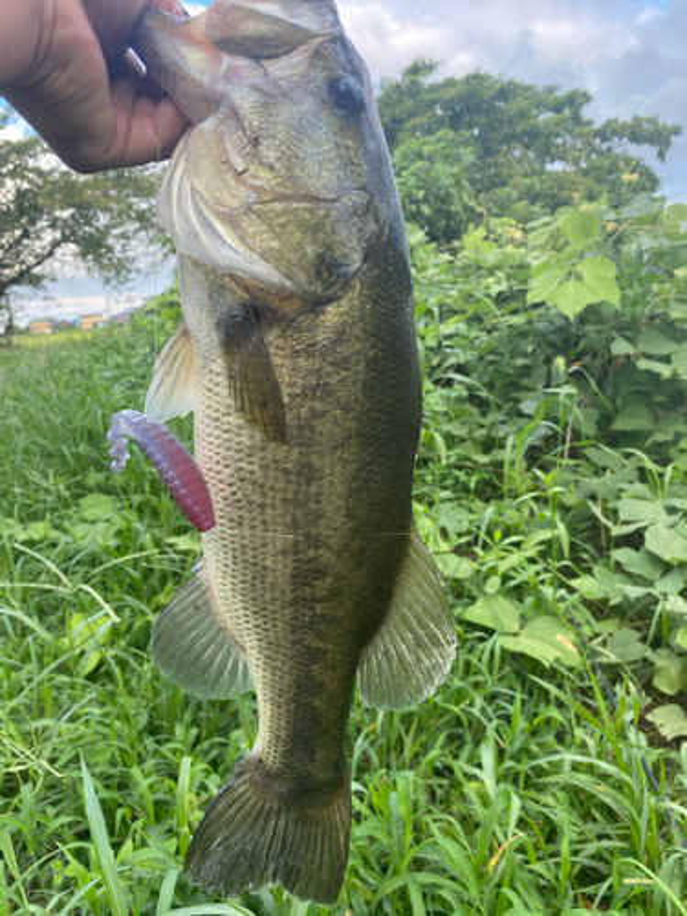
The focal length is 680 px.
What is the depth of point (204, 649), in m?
0.374
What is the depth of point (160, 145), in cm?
36.9
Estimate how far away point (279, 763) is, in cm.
37.6
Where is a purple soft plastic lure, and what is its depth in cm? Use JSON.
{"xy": [163, 464], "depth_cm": 28.4}
